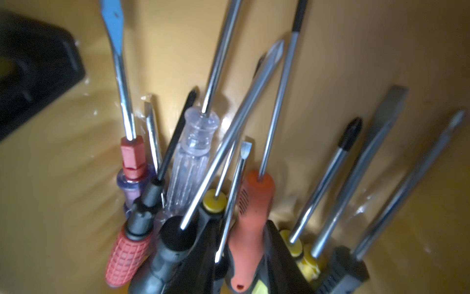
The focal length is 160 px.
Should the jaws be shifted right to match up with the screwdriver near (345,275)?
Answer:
Yes.
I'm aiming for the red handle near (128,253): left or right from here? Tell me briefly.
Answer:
Relative to my fingers, the red handle near (128,253) is on my left.
